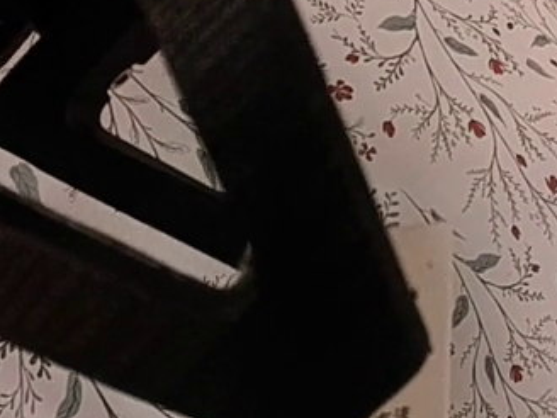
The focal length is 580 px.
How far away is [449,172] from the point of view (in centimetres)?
36.8

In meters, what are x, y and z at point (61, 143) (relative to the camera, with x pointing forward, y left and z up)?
(0.100, 0.039, 0.012)

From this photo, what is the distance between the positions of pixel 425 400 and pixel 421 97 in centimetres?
34.0

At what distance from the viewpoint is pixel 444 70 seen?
0.406 metres

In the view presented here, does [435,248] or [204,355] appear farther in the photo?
[435,248]

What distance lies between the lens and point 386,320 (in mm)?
47

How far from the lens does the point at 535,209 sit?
0.380m

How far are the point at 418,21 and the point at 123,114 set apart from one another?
23.8 cm

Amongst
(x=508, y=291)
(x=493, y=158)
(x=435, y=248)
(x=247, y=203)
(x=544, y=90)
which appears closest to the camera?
(x=247, y=203)

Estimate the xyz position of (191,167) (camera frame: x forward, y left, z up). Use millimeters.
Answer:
(313, 48, 23)

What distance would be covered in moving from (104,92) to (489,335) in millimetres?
289

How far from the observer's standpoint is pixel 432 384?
0.074m

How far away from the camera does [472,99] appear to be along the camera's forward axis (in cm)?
40.3

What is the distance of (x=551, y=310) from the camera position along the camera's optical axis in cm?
34.9

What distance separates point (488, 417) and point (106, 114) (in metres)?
0.276

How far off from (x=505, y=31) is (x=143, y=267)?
1.576 feet

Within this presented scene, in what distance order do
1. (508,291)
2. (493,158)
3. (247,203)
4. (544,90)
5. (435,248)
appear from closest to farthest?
(247,203), (435,248), (508,291), (493,158), (544,90)

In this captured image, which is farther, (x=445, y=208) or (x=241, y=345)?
(x=445, y=208)

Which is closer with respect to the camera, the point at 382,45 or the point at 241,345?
the point at 241,345

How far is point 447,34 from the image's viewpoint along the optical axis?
1.393 ft

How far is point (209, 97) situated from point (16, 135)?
0.073m

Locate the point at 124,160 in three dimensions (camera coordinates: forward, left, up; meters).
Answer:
(0.099, 0.027, 0.008)

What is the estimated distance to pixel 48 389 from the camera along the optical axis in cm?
24.5
